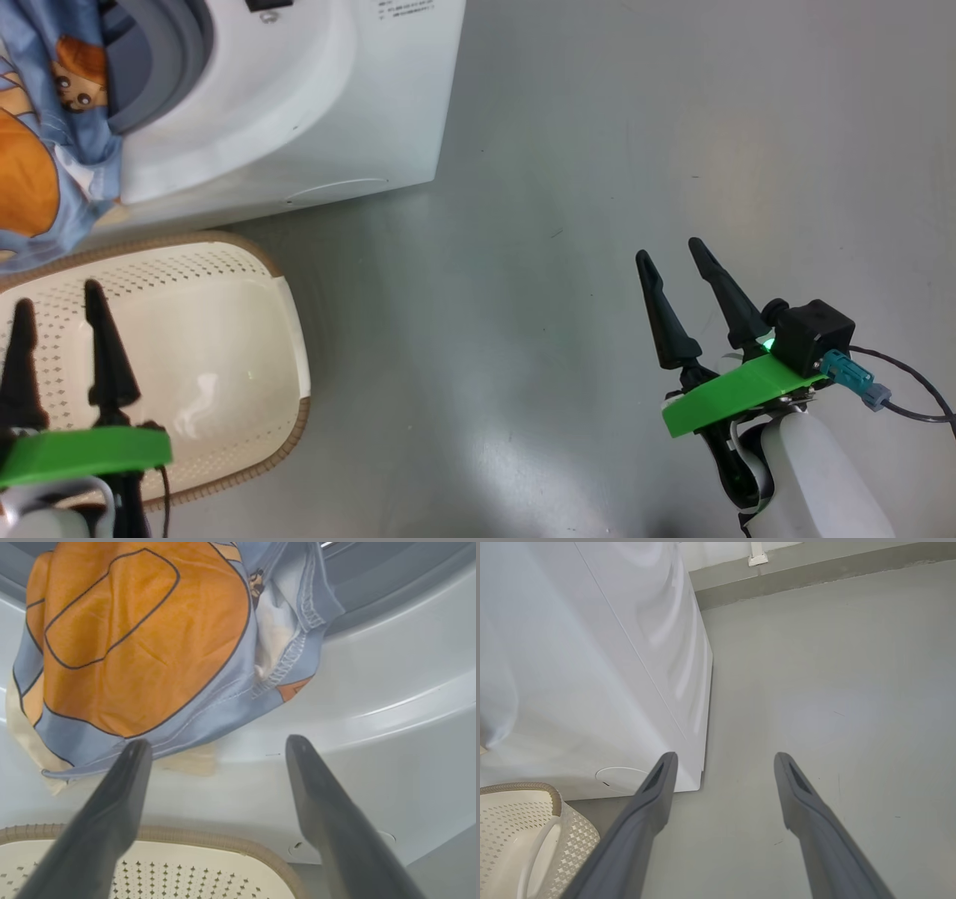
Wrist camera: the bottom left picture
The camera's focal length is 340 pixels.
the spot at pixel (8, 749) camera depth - 22.0 cm
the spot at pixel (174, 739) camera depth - 15.3 cm
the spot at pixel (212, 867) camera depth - 30.2 cm
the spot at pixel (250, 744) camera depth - 22.5 cm
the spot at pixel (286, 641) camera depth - 13.8 cm
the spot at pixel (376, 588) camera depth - 14.9 cm
